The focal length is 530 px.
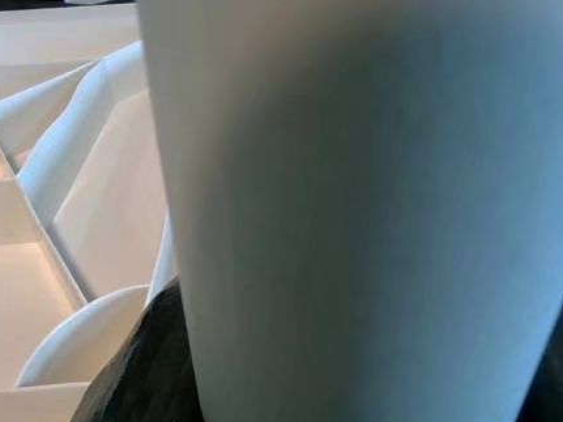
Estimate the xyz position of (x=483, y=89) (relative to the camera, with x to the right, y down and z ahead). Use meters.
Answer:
(0.017, -0.010, 0.044)

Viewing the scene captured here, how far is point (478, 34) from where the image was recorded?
42mm

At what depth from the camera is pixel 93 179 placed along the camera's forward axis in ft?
0.740

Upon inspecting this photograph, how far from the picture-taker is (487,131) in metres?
0.046

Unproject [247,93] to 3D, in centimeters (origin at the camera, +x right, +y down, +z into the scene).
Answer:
(-0.3, -1.0, 4.6)

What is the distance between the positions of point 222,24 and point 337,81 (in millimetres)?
11

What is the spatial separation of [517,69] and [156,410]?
0.049m

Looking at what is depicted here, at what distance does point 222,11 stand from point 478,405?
44 millimetres

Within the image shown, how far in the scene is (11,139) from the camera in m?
0.250

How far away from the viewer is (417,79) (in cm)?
4.3

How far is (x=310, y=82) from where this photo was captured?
0.144ft

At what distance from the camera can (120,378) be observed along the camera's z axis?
0.060 meters

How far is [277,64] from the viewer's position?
44 mm

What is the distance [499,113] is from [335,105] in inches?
0.56

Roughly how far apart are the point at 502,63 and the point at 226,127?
0.96 inches

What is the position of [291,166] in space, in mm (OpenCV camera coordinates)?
(1, -4, 48)

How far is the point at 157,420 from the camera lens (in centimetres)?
5.6
